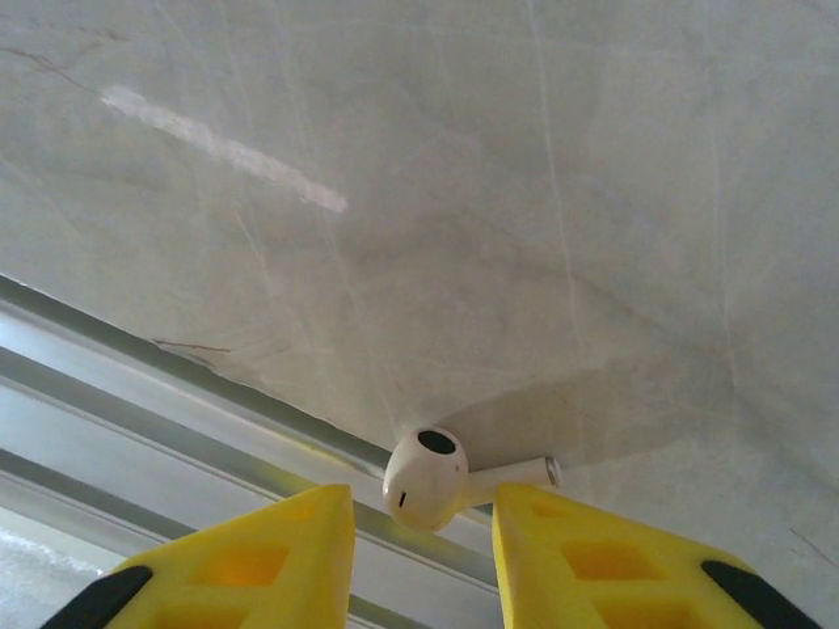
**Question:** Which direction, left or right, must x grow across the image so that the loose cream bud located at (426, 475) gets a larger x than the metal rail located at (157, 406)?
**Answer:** right

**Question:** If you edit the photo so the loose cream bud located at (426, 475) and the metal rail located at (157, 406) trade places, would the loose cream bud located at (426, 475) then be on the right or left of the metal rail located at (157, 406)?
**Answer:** left

